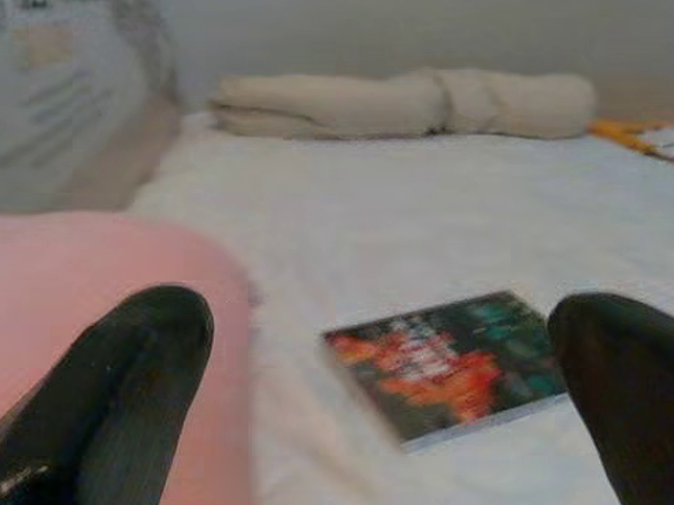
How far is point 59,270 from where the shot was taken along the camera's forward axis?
0.296 metres

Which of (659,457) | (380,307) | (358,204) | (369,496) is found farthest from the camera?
(358,204)

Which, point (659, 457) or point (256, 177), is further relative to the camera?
point (256, 177)

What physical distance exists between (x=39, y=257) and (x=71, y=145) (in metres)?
0.461

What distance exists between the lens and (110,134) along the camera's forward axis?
85.7 centimetres

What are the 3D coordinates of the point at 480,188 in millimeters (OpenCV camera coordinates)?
(228, -102, 897)

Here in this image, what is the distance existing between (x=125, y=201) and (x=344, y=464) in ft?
1.855

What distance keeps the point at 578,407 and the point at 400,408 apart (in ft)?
1.067

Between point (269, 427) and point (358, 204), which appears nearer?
point (269, 427)

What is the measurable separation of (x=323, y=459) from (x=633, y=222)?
643mm

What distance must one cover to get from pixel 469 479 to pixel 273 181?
0.621 meters

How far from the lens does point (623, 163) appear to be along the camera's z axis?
106.9cm

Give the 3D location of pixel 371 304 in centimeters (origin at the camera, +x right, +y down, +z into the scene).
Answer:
(3.4, 5.1, 55.1)

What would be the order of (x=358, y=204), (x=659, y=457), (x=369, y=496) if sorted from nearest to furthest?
(x=659, y=457)
(x=369, y=496)
(x=358, y=204)

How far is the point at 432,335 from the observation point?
0.493 meters

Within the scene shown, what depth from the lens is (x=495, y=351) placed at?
1.554 ft

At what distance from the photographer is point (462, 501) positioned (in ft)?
1.113

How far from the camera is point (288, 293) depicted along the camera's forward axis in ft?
1.860

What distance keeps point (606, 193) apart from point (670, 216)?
0.105 m

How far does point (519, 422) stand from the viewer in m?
0.404

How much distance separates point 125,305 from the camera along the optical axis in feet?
0.293

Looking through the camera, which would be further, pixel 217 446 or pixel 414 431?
pixel 414 431

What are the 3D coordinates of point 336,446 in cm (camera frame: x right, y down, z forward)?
(0.0, 13.1, 37.7)
